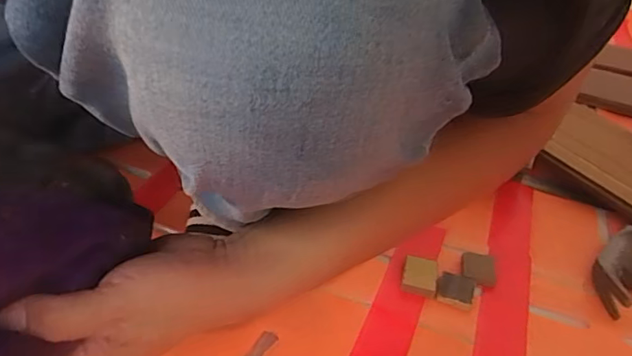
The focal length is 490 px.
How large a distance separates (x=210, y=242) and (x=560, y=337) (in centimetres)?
35.6

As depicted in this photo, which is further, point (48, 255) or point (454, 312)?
point (454, 312)

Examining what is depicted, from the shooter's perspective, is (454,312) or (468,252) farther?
(468,252)

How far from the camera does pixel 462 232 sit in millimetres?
540

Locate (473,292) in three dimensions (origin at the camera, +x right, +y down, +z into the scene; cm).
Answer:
(15.1, 11.0, 47.1)

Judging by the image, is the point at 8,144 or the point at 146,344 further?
the point at 8,144

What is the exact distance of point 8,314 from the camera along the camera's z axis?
26.4cm

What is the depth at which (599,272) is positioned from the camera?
19.26 inches

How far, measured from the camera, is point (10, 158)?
30.6 cm

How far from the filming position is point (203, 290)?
273mm

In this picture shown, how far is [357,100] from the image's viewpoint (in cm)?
23.4

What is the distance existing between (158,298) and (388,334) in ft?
0.78

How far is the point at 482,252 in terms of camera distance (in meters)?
0.52

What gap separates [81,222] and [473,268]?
37.3 cm

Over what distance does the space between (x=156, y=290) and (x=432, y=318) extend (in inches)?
10.83

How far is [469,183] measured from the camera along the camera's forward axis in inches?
12.47

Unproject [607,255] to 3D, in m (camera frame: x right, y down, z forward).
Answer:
(0.300, 0.080, 0.503)

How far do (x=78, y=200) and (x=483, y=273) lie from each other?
38.1 cm

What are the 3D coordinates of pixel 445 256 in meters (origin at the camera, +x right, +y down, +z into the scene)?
(0.136, 0.083, 0.517)

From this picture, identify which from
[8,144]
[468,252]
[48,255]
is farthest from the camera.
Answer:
[468,252]

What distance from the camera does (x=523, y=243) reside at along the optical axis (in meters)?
0.56

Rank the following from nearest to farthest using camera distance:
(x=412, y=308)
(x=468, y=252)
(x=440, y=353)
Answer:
1. (x=440, y=353)
2. (x=412, y=308)
3. (x=468, y=252)

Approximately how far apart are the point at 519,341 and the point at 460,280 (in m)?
0.07
